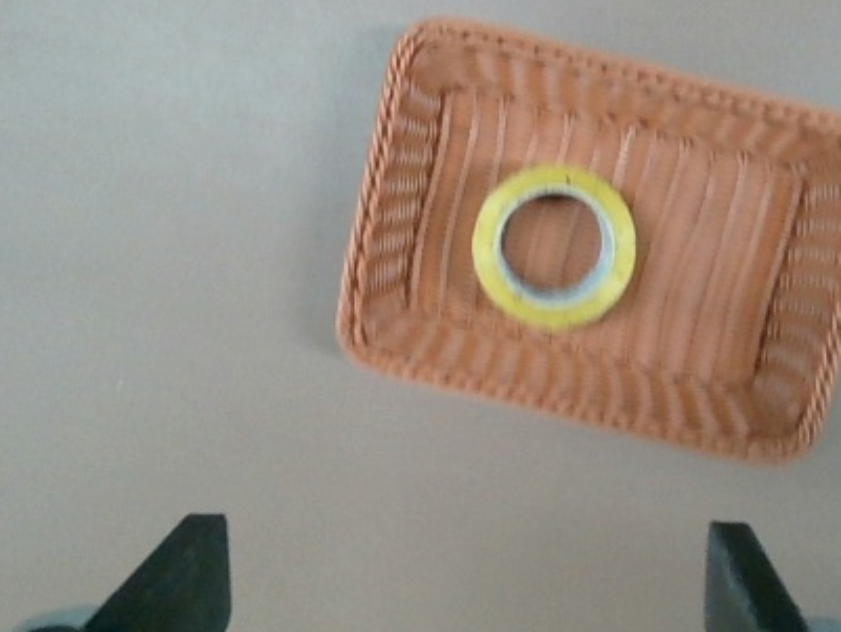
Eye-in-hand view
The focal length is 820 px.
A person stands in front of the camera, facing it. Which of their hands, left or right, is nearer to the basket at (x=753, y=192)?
left
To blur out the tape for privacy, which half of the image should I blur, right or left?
right
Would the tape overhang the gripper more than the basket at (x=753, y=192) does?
no
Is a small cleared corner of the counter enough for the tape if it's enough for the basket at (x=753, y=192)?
yes
